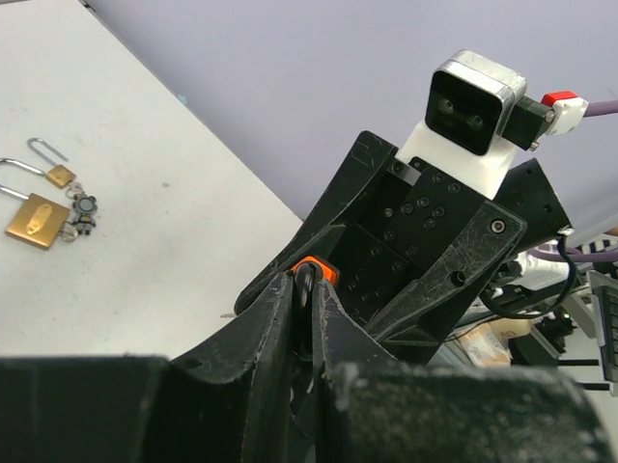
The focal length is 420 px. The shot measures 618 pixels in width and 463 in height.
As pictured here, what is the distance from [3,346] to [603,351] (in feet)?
2.644

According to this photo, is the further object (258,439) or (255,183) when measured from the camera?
(255,183)

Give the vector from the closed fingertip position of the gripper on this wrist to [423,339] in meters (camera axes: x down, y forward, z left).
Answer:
(0.036, 0.061, -0.060)

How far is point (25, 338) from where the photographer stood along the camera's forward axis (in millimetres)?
486

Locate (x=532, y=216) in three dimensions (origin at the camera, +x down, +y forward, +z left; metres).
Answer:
(-0.010, 0.266, -0.145)

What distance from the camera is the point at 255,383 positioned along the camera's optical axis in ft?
0.202

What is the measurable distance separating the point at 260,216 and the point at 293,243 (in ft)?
2.022

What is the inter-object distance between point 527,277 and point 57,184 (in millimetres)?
618

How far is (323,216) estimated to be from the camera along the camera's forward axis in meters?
0.217

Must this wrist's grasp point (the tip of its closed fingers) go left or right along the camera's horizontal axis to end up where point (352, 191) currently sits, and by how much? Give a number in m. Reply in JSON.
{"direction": "right", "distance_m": 0.025}

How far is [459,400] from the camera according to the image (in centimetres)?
3.1

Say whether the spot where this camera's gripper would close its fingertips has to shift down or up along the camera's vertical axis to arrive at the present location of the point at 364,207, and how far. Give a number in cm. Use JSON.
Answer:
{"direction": "up", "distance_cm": 3.2}

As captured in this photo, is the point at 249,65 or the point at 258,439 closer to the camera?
the point at 258,439

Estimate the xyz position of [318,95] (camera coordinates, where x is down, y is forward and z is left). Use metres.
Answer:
(-0.252, 0.778, -0.017)

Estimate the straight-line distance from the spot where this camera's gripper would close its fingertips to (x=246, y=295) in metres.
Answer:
0.050

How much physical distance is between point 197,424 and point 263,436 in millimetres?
26

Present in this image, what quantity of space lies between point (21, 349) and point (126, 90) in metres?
0.479

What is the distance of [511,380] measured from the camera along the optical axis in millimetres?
32

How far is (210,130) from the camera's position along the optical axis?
846 mm

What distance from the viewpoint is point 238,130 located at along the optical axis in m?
0.879

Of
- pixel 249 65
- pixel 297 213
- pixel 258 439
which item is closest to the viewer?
pixel 258 439

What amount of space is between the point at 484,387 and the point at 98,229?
2.139 ft

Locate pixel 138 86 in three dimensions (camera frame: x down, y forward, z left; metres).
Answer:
(-0.270, 0.781, 0.316)

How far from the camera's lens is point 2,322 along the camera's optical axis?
47.9 centimetres

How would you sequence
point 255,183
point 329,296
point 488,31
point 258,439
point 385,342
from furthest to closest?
point 255,183, point 488,31, point 385,342, point 329,296, point 258,439

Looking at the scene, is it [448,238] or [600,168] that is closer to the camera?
[448,238]

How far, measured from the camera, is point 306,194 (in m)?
0.908
